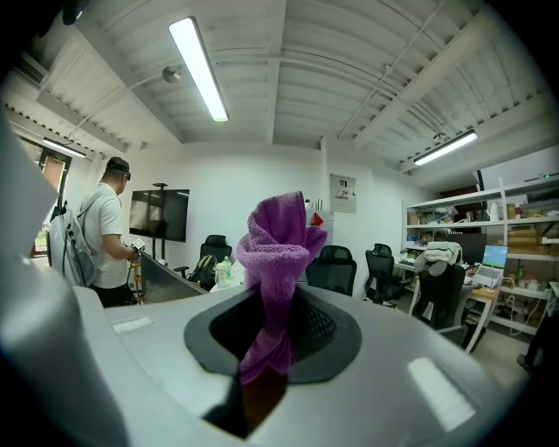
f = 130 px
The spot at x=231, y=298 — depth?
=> roughly 0.08 metres
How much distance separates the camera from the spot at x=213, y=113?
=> roughly 1.09 metres
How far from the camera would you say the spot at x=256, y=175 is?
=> roughly 1.93 metres
